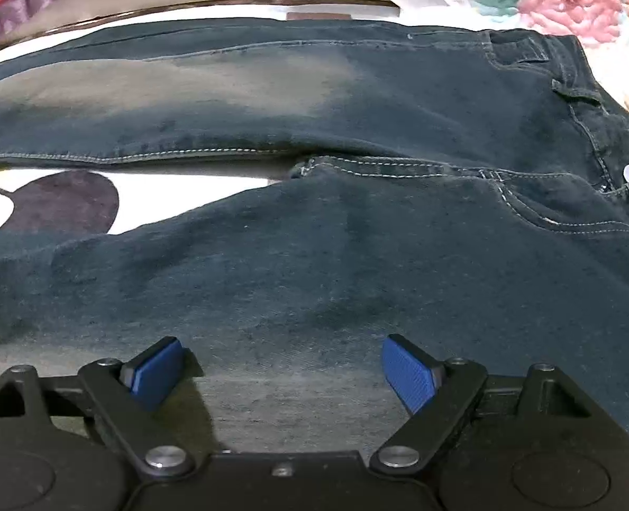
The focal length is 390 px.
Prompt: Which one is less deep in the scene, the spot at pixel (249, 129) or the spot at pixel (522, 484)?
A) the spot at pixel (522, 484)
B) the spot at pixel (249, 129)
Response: A

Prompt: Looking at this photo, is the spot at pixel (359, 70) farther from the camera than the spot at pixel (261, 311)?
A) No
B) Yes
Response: B

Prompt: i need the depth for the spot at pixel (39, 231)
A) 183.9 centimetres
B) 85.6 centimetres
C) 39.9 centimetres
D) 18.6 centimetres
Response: D

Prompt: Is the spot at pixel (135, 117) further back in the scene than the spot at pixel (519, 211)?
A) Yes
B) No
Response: A

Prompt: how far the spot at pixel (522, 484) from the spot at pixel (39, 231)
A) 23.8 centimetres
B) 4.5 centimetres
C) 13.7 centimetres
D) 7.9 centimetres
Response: A

